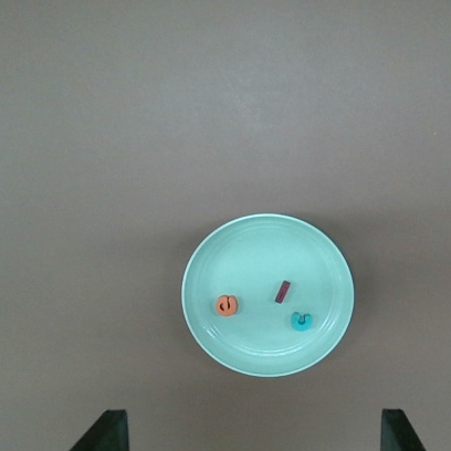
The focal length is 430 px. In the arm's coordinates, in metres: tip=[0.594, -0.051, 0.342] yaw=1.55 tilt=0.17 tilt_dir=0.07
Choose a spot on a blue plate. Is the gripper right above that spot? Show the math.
Blue plate: pixel (247, 258)
Going straight down, the gripper lands at: (269, 234)
Error right in the picture ≈ -0.027 m
Error up in the picture ≈ -0.028 m
Picture right, in the arm's axes = (cos(yaw), sin(yaw)) = (cos(1.55), sin(1.55)) = (0.021, 1.000)
Picture up, in the arm's axes = (-sin(yaw), cos(yaw)) = (-1.000, 0.021)
Move = error right × picture right + error up × picture up = -0.027 × (0.021, 1.000) + (-0.028) × (-1.000, 0.021) = (0.027, -0.028) m
New position = tip + move = (0.594, -0.051) + (0.027, -0.028) = (0.621, -0.079) m
Distance to move = √(0.027² + (-0.028)²) = 0.039 m
Lined up (within 0.02 m)? 0.039 ≥ 0.02, so no
